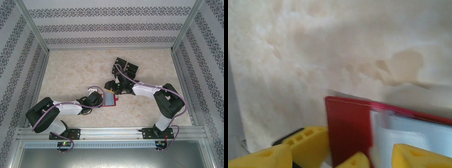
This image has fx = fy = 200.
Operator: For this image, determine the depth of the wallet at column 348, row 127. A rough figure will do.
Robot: 20 cm
